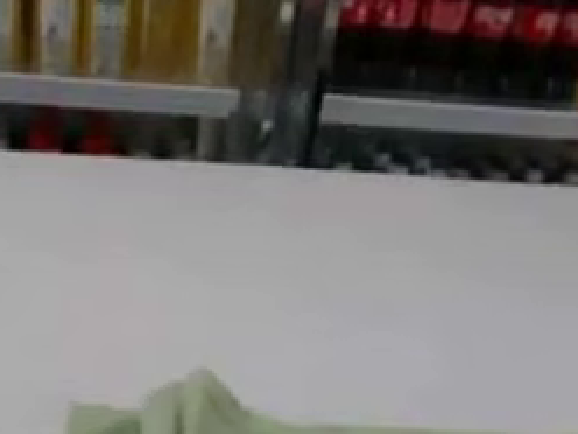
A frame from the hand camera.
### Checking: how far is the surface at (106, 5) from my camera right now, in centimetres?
Depth: 102.0cm.

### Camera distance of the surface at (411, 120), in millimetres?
1194mm from the camera.

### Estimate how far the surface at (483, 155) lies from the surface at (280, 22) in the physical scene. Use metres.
I get 0.656m.

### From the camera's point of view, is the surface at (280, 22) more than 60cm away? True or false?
True

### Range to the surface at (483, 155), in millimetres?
Looks like 1534mm.

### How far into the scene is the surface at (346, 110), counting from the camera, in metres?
Around 1.147m.

